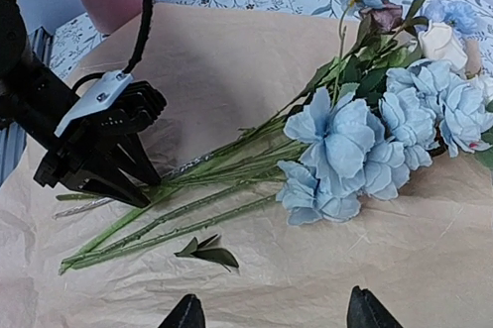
Input: Would an arrow drawn from the gripper pointing toward the dark green leaf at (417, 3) aim to the left or right?
Output: right
Input: Sweeping your eyes across this photo in one direction, from which side, left or right, should you start so that the blue bloom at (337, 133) is seen before the dark green leaf?
Output: left
Input: Seen from the camera, to align the gripper with the blue bloom, should I move the gripper left or right?
Output: right
Input: If a printer prints this photo starting from its bottom edge, which of the dark green leaf or the blue bloom gets printed first?
Output: the blue bloom
